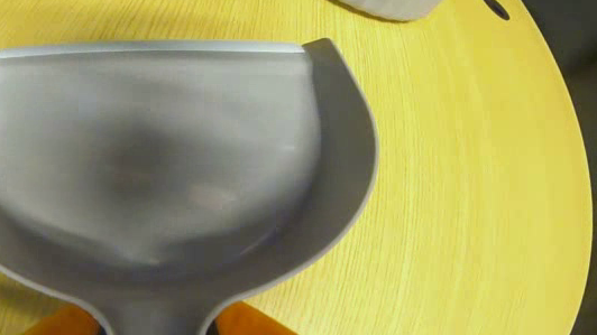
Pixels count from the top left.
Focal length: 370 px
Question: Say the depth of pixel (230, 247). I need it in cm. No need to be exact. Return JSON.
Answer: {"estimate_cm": 16}

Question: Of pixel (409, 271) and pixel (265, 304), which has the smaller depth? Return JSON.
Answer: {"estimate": "pixel (265, 304)"}

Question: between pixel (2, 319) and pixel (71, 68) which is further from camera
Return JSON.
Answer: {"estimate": "pixel (71, 68)"}

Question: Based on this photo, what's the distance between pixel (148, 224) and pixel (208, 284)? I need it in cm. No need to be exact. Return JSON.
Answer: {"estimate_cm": 4}

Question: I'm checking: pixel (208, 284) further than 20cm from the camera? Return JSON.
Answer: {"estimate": false}

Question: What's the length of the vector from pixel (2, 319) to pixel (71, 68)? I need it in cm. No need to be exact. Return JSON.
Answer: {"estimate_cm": 15}

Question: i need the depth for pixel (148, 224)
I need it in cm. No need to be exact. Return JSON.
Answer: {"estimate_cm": 15}

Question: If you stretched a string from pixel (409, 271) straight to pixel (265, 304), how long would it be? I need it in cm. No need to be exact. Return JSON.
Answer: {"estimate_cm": 9}

